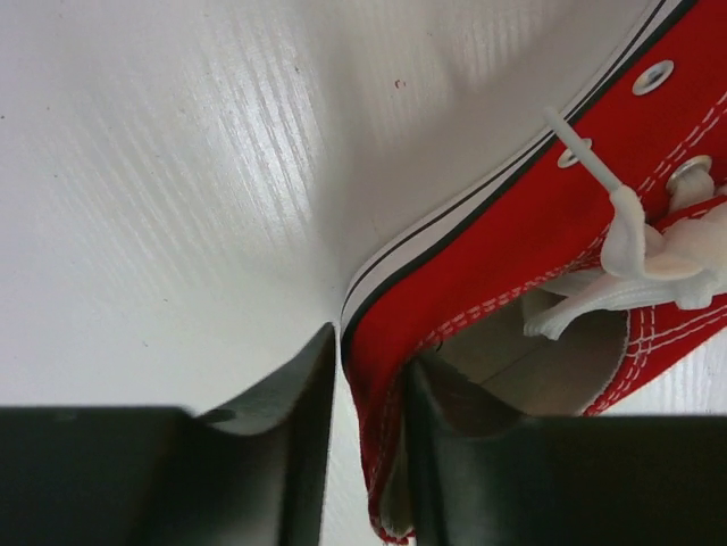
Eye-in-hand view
Is the red canvas sneaker @ [574, 232] sitting left or right of the fingertips?
right
